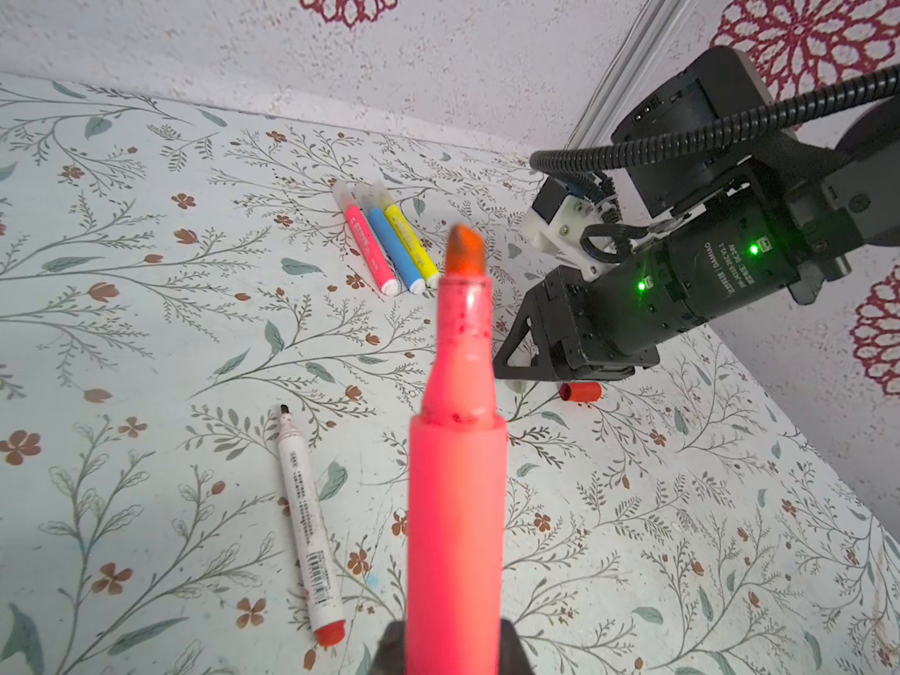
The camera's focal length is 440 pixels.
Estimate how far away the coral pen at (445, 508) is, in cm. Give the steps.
True size: about 1.4 cm
Endpoints: (409, 508), (504, 510)
Apparent size = sqrt((504 - 409)^2 + (510 - 508)^2) = 95 px
Distance from the camera = focal length * true size / apparent size = 440 * 1.4 / 95 = 6.5 cm
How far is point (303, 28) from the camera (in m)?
0.466
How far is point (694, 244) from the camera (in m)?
0.249
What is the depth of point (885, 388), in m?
0.527
